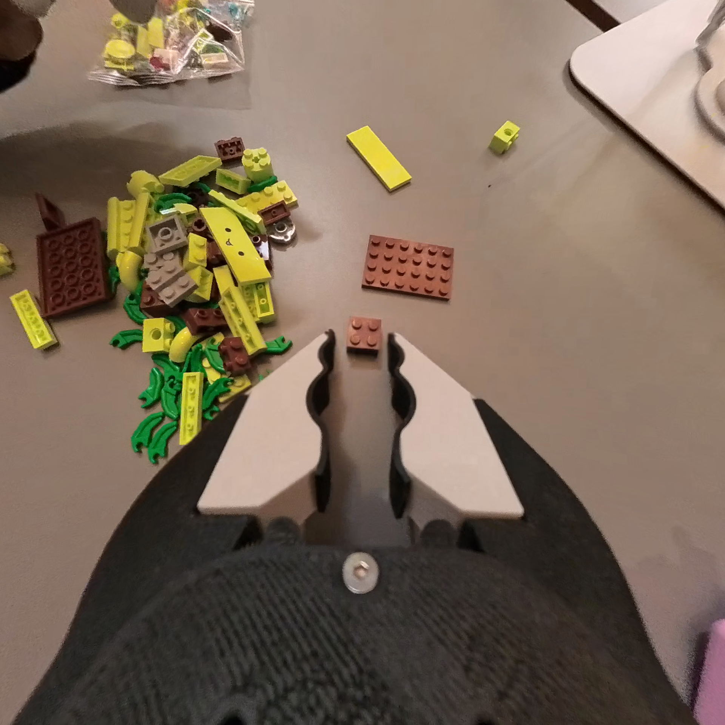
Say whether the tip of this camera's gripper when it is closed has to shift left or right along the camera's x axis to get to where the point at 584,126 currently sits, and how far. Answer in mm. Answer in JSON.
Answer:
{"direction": "right", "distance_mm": 150}

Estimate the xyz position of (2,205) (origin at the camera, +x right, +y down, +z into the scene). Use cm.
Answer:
(-19.7, -8.6, 16.7)

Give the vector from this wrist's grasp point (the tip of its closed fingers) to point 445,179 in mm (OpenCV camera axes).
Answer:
(52, -99, 36)

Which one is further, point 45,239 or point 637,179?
point 637,179

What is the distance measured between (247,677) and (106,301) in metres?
0.172

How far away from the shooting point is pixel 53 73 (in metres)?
0.194

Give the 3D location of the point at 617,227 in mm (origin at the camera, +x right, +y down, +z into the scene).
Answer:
(155, -82, 185)

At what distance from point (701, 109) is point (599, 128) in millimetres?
70

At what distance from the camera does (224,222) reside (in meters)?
0.153

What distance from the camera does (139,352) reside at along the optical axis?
0.150m

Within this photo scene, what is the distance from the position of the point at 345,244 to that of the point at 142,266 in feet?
0.342

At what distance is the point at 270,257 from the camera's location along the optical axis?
162 millimetres

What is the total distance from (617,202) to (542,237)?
0.059 meters

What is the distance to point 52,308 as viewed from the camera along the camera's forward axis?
14.8 centimetres

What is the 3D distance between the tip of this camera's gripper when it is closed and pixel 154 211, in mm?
127

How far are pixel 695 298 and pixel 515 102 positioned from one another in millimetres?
169

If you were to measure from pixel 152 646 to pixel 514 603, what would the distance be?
0.172ft

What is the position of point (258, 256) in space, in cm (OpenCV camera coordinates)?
(-5.2, -5.3, 15.2)

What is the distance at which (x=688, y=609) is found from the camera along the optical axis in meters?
0.131

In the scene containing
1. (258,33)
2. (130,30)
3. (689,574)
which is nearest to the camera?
(689,574)

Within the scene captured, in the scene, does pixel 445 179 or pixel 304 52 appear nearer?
pixel 445 179

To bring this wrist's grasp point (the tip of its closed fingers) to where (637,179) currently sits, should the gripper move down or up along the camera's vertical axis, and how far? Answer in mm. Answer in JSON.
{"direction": "up", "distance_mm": 103}

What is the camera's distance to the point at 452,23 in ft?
0.746

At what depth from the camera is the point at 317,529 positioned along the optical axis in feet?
0.436

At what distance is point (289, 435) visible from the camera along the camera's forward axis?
3.15 inches

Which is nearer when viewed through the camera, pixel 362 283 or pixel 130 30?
pixel 362 283

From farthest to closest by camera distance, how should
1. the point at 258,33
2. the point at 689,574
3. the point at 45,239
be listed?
the point at 258,33, the point at 45,239, the point at 689,574
